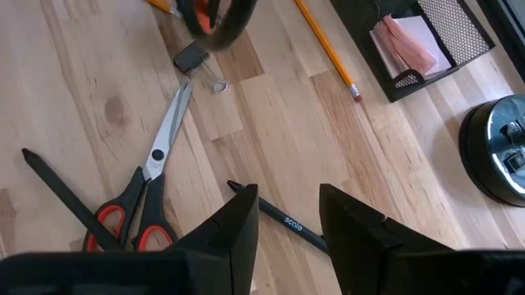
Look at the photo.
I need the approach-axis distance from the fingertips to the orange pencil @ (330, 56). [cm] About 22.1 cm, forward only.
For the hand to aim right at the orange pencil @ (330, 56), up or down according to its camera? Shift up.
is the orange pencil @ (330, 56) on the gripper's right side
Yes or no? yes
